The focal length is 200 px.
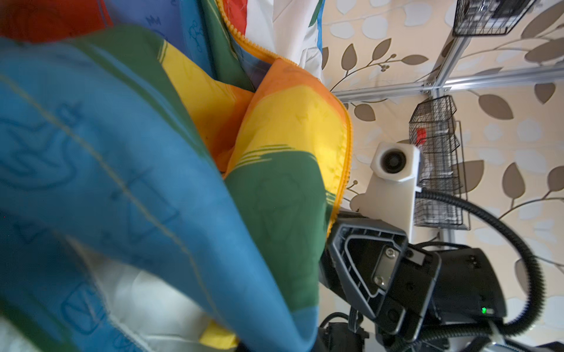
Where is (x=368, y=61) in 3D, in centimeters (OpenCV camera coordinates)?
(31.0, -38.4, 70.4)

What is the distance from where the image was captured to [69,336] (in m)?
0.080

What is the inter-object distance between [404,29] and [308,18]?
536mm

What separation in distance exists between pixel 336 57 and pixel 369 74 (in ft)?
0.520

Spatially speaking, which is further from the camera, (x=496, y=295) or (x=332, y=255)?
(x=496, y=295)

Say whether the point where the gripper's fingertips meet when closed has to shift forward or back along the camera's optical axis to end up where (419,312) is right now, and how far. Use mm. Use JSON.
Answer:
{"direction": "forward", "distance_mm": 52}

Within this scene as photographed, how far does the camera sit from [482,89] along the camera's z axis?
715 mm

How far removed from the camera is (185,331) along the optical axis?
7.7 cm

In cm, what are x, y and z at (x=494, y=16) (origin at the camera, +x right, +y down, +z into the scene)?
(39.8, -27.9, 36.6)

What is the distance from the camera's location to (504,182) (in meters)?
0.629

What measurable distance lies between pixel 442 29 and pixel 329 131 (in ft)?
2.390

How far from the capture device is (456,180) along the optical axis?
25.79 inches

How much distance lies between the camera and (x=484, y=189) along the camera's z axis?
2.102ft

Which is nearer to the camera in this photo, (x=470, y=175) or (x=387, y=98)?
(x=470, y=175)

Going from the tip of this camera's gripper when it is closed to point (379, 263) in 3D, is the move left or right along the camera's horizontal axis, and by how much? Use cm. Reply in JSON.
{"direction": "right", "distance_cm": 7.7}

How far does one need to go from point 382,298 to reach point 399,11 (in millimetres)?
688

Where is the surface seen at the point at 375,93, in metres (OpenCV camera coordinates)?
(0.393, -0.324, 0.822)

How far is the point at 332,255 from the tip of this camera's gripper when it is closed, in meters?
0.052

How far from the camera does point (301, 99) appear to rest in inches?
4.89

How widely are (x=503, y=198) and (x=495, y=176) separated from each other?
0.069 meters

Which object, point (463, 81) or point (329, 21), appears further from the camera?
point (463, 81)

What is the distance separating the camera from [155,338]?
61mm

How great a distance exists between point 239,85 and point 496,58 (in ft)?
2.995

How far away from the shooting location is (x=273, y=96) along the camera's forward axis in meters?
0.130

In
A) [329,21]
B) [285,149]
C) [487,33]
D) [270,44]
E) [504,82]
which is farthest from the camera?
[504,82]

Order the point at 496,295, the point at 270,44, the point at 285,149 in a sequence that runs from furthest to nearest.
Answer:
1. the point at 270,44
2. the point at 496,295
3. the point at 285,149

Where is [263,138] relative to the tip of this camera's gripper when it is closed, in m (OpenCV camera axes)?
(-0.010, -0.071, 0.019)
